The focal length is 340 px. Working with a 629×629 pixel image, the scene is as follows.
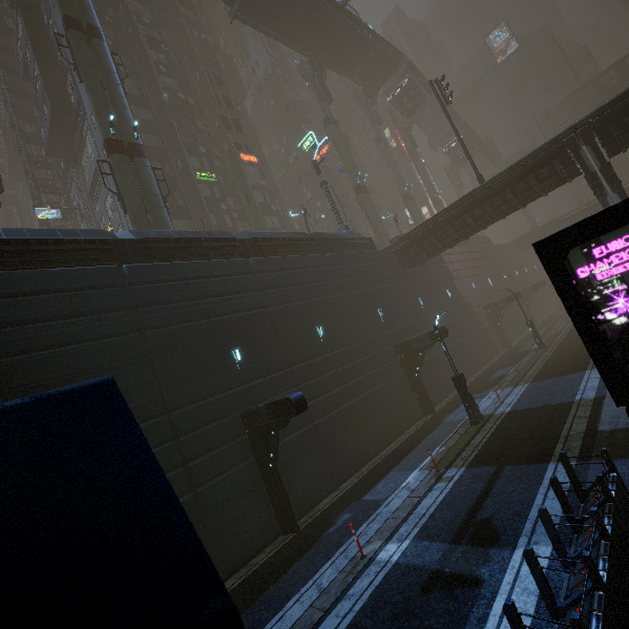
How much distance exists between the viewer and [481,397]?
20711 millimetres

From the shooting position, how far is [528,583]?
658 cm

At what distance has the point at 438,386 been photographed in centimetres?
2433

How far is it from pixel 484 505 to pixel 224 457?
8.84m

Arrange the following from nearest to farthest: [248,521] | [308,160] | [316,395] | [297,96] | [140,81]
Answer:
[248,521]
[316,395]
[140,81]
[308,160]
[297,96]

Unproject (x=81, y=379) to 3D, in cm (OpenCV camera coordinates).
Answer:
(-760, 213, 1089)

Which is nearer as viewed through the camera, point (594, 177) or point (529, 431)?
point (529, 431)

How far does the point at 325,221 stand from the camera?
43.8 metres

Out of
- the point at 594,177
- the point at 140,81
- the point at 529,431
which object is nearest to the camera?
the point at 529,431

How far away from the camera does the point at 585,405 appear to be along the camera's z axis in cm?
1357

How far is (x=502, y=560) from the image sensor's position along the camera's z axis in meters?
7.41

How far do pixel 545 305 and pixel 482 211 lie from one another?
130 ft

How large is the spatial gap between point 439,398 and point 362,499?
41.8ft

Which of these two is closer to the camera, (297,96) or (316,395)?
(316,395)

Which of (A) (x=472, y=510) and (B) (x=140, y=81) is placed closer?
(A) (x=472, y=510)

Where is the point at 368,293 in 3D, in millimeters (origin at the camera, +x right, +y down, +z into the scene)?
(3609, -1403, 22708)

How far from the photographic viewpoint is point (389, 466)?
51.0 feet

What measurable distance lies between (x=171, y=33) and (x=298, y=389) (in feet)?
142

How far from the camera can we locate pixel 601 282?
5788mm

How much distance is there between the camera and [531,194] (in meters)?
20.8

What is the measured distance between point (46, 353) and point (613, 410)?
1946cm

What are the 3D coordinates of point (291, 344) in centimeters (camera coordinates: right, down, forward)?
(-118, 156, 1706)

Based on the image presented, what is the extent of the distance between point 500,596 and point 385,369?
47.7 ft
